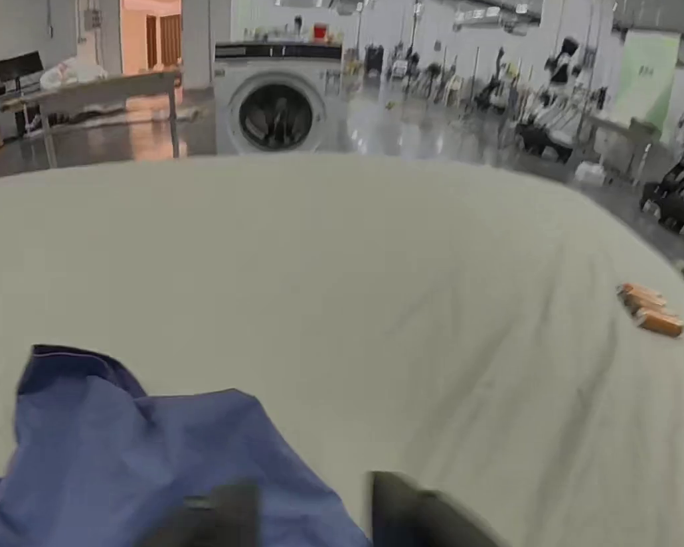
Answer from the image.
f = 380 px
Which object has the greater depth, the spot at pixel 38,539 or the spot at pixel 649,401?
spot at pixel 649,401
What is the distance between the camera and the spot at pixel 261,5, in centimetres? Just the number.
596
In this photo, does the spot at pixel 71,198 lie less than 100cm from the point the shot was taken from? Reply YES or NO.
YES.
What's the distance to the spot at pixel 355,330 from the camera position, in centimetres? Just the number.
30
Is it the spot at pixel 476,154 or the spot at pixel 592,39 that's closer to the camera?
spot at pixel 476,154
